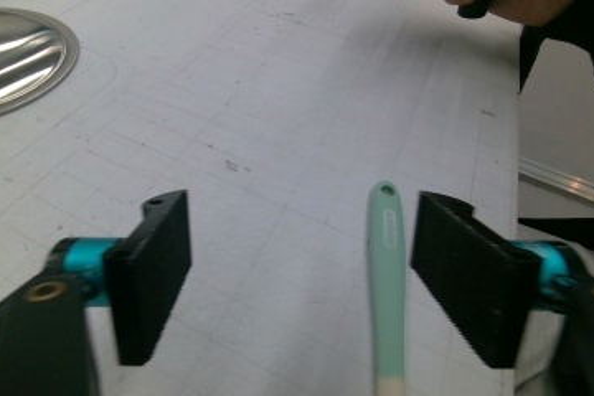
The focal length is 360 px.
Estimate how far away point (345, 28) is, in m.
0.327
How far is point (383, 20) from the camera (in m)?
0.344
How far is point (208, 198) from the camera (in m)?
0.198
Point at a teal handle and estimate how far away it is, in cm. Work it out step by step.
Position in the image: (385, 243)
Edges: (370, 288), (405, 288)
Size in the image = 405 − 370 = 35 px
Actual size ≈ 1.7 cm
Depth = focal length × actual size ÷ size in the image = 360 × 1.7 ÷ 35 = 17.5 cm
